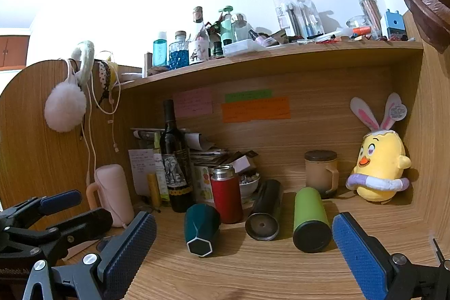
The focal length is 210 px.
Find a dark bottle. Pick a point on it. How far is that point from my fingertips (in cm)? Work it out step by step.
Where the fingertips would meet: pixel (245, 212), depth ≈ 12.9 cm
Dark bottle: pixel (174, 149), depth ≈ 50.4 cm
Forward = object depth - fingertip depth = 50.4 - 12.9 = 37.5 cm
Right of the fingertips ≈ -17.4 cm
Down from the fingertips ≈ -4.9 cm
Distance = sqrt(forward^2 + right^2 + down^2) = sqrt(37.5^2 + (-17.4)^2 + (-4.9)^2) = 41.6 cm
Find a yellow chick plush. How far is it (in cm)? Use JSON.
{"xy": [382, 160], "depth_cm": 39.8}
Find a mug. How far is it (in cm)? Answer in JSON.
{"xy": [322, 163], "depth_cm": 49.7}
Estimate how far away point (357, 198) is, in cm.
48.9
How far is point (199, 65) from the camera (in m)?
0.403
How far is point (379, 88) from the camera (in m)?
0.487
